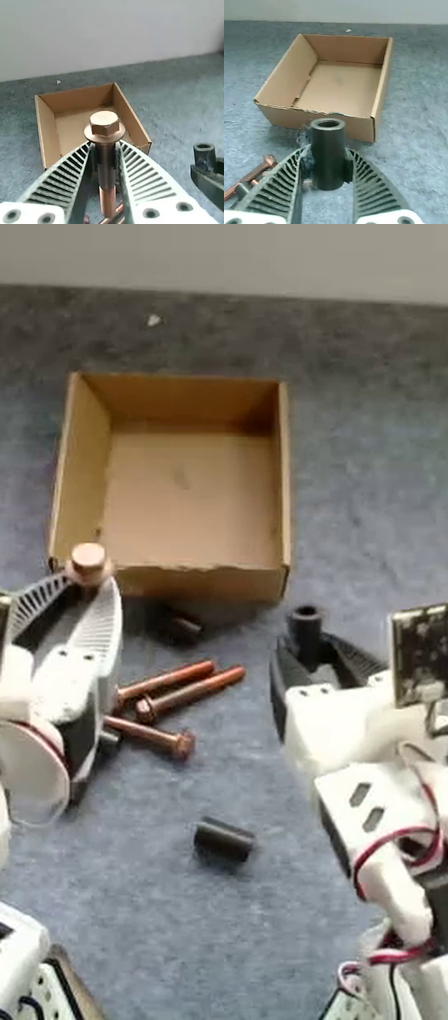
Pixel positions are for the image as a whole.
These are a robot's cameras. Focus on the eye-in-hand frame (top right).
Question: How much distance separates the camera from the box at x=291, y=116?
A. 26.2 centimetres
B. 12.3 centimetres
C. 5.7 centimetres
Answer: A

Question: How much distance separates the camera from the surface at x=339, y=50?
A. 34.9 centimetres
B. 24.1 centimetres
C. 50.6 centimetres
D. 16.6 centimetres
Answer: A

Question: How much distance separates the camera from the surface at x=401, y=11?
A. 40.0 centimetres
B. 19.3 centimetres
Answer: A

